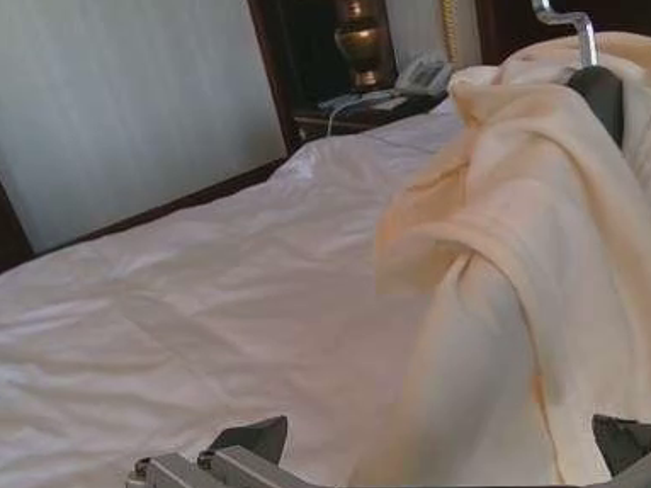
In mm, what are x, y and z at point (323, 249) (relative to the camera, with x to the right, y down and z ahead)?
(0, 11, 1362)

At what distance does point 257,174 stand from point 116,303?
2758 mm

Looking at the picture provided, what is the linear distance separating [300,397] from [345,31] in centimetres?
211.7

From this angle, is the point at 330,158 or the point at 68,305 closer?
the point at 68,305

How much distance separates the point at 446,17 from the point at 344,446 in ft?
7.21

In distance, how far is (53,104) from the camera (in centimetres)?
342.5

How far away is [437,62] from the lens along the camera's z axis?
8.522 ft

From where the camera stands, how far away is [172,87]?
12.222 feet

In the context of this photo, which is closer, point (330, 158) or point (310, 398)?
point (310, 398)

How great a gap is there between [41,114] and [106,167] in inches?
15.08

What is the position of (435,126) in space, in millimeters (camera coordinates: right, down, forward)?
(310, -326, 1860)

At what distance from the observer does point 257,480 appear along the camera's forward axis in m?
0.15

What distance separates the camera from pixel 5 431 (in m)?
0.99

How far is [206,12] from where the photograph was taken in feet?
12.30

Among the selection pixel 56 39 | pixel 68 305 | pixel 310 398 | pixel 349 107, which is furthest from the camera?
pixel 56 39

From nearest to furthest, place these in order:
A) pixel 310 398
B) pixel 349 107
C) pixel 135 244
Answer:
pixel 310 398
pixel 135 244
pixel 349 107

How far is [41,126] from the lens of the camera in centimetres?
341.3

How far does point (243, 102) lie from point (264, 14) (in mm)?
500

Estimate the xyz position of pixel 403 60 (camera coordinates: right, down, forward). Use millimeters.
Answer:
(347, -801, 2944)

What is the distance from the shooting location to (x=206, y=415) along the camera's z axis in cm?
90.0

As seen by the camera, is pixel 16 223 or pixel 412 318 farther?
pixel 16 223

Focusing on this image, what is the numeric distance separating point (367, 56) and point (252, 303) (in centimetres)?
180.6

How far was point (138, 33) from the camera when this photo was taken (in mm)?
3584
